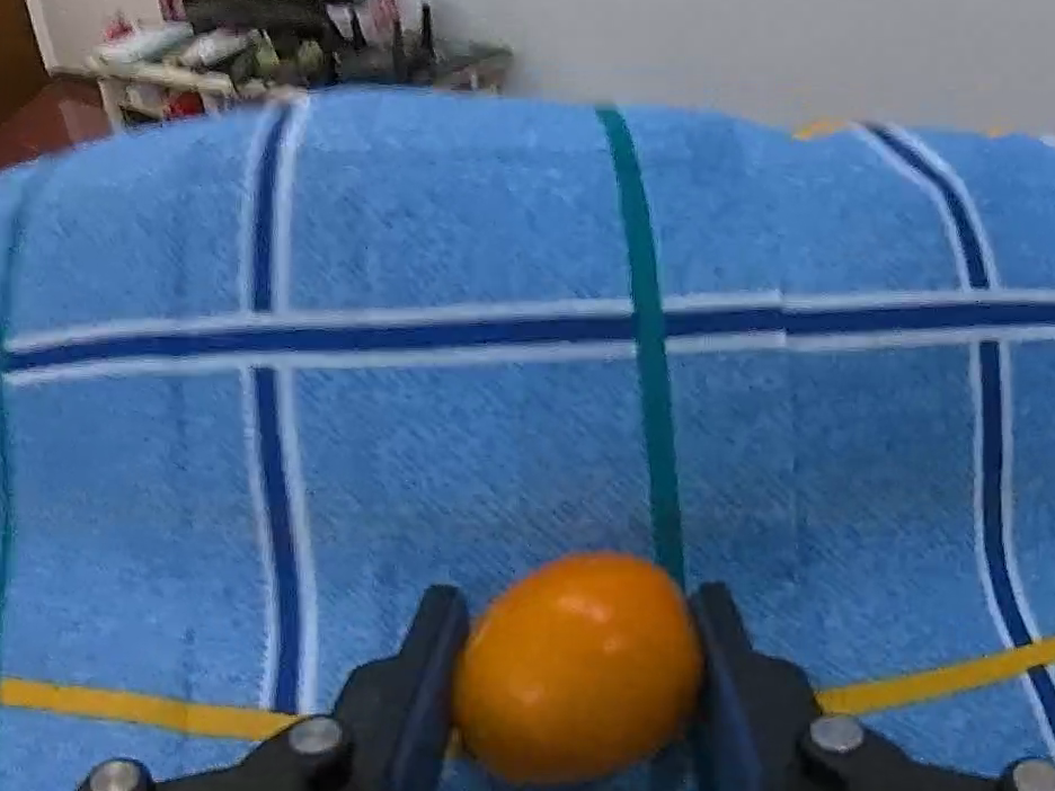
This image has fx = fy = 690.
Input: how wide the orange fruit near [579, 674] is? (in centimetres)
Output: 4 cm.
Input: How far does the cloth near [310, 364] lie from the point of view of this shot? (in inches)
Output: 5 in.
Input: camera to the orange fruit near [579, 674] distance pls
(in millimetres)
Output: 91 mm.
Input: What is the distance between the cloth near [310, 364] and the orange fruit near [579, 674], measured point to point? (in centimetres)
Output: 8 cm.
